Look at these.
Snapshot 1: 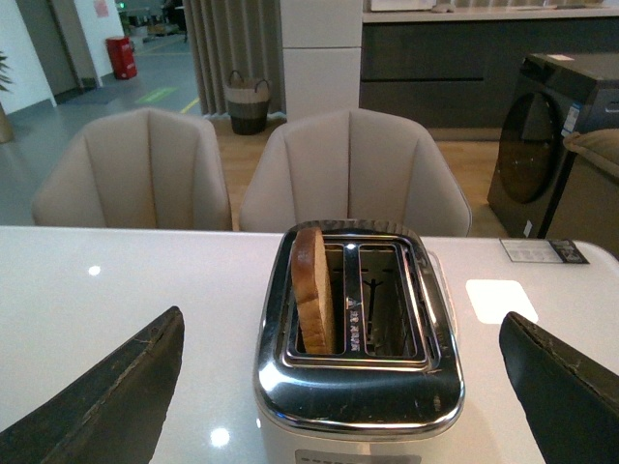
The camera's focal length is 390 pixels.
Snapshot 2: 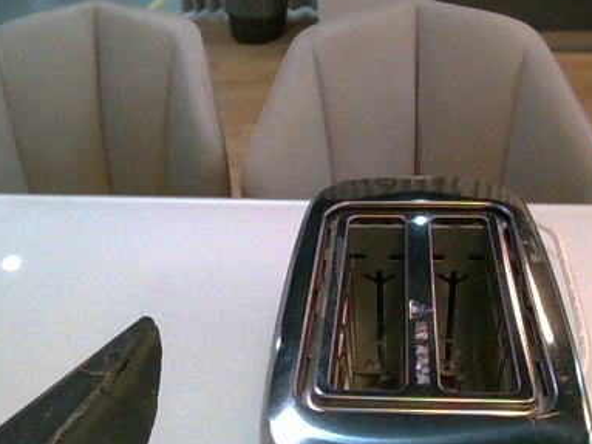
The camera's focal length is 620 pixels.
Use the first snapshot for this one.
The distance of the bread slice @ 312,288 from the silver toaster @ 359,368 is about 6.7 cm.
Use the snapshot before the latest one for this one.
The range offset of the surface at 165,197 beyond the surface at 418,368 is 70.6 cm.
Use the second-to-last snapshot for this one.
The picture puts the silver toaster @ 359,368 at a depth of 27.1 cm.
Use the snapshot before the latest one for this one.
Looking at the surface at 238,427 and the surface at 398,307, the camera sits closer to the surface at 398,307.
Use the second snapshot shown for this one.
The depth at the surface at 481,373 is 42.8 cm.
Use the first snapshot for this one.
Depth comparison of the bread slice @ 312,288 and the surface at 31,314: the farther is the surface at 31,314.
